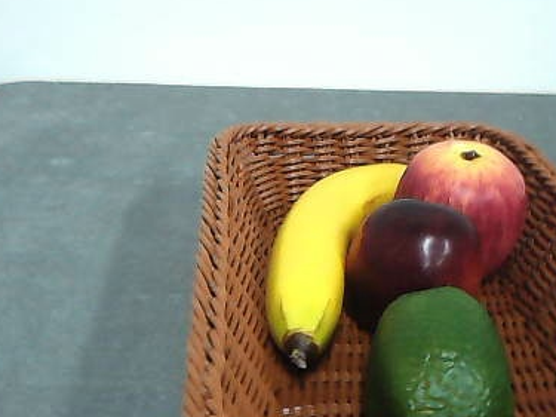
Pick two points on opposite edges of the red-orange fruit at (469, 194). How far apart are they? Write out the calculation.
True size ≈ 6.9 cm
Edge pixels: (424, 148), (516, 243)
Size in the image = √((516 − 424)² + (243 − 148)²) = 132 px
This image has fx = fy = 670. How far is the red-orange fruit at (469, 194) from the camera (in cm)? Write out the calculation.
Depth = focal length × true size / size in the image = 670 × 6.9 / 132 = 35.0 cm
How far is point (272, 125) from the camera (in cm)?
42.7
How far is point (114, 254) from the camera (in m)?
0.41
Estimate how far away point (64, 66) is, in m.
0.70
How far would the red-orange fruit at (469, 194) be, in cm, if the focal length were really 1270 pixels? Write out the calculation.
Depth = focal length × true size / size in the image = 1270 × 6.9 / 132 = 66.4 cm
